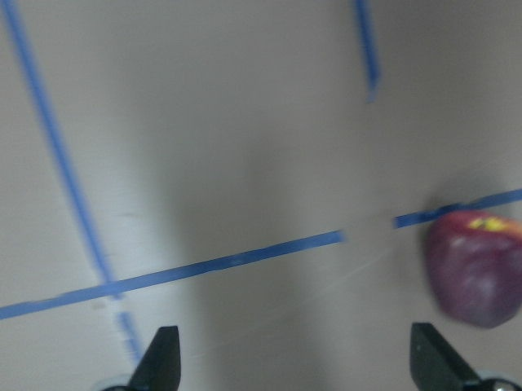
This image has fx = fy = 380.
Looking through the wrist camera, the vertical separation between the gripper's forward line and the dark maroon-red apple seen at (471, 246) is 8 mm up.
The lateral correction needed for the dark maroon-red apple seen at (471, 246) is to the right.
